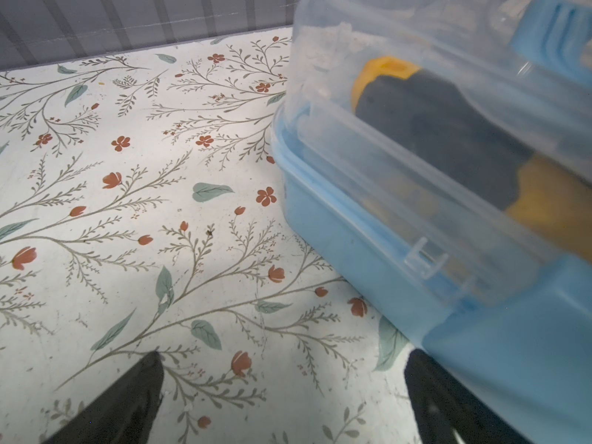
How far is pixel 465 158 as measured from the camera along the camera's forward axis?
83 millimetres

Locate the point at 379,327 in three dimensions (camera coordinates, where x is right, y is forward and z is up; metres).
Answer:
(0.051, 0.156, -0.060)

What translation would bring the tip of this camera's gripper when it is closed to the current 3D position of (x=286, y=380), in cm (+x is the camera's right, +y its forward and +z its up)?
(0.0, 4.5, -3.2)

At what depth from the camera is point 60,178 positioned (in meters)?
0.20

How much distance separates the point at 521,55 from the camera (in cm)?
7.5

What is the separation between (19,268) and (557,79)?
0.28 m

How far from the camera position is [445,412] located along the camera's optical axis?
0.248 ft

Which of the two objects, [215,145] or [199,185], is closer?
[199,185]

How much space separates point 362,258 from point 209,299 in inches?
3.84

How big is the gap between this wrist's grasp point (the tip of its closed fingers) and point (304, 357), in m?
0.06

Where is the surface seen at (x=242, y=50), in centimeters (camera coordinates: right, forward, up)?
(-6.5, 29.7, 19.2)

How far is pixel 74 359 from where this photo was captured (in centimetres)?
13.7

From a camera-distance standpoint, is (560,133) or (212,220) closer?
(560,133)

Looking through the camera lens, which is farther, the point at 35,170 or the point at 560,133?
the point at 35,170

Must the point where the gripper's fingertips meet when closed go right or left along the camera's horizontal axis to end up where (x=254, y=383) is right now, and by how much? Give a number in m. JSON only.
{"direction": "left", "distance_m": 0.018}

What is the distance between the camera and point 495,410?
0.08 metres

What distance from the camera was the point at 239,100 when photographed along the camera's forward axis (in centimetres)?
25.2

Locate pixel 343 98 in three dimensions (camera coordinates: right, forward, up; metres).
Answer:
(0.020, 0.105, 0.048)

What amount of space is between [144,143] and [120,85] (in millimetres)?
94

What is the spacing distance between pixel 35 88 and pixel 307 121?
0.32m

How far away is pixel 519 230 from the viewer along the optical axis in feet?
0.26

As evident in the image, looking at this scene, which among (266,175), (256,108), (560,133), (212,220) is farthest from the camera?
(256,108)

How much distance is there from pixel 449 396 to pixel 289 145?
10.5cm

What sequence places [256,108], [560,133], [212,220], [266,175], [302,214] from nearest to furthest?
[560,133], [302,214], [212,220], [266,175], [256,108]

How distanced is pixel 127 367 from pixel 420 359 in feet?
0.49

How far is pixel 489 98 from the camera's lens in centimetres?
7.4

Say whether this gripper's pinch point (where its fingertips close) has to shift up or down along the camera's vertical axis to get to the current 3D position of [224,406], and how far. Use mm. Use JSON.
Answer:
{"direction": "down", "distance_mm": 41}
